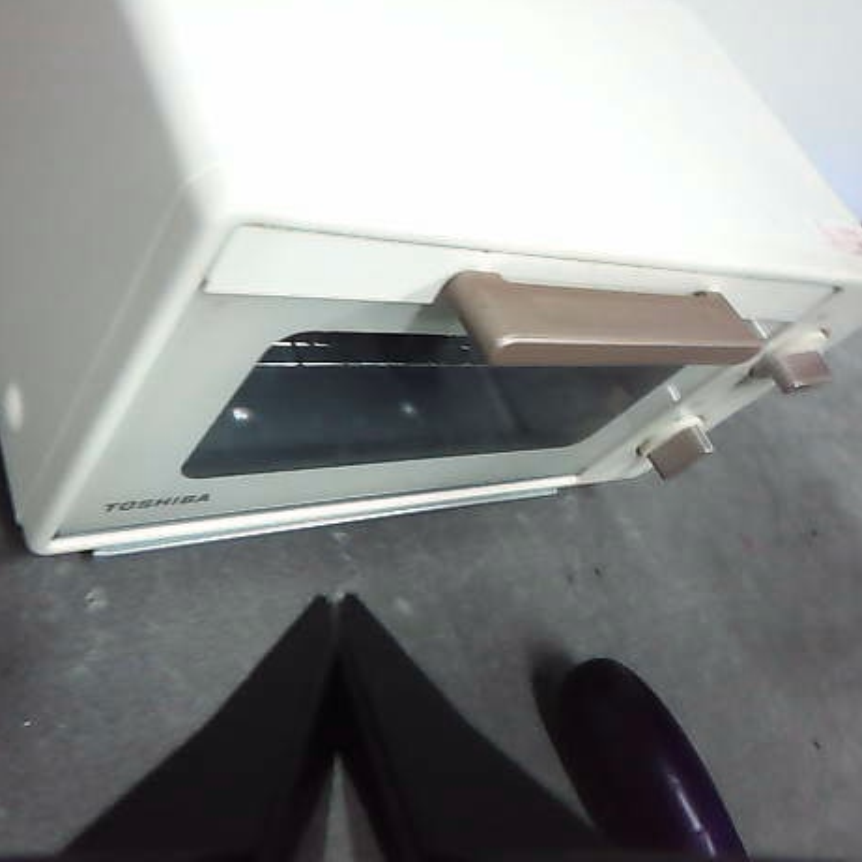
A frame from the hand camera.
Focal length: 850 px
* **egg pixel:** Not in view.
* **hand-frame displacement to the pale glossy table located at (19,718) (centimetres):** No pale glossy table in view.
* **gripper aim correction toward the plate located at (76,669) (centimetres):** No plate visible.
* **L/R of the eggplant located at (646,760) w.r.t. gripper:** right
